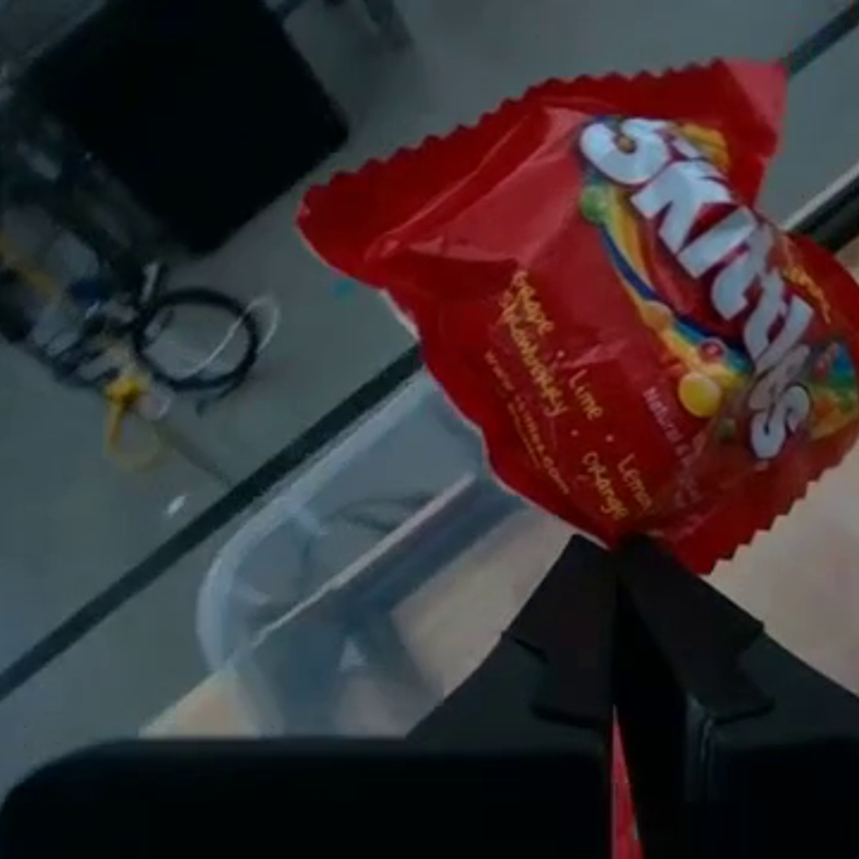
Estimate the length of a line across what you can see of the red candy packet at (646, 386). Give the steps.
Actual span: about 7.1 cm
Edge pixels: (518, 95), (723, 560)
Span in pixels = sqrt((723 - 518)^2 + (560 - 95)^2) = 508 px
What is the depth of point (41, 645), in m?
1.773
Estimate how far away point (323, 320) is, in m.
1.979
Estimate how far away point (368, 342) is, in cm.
187.3
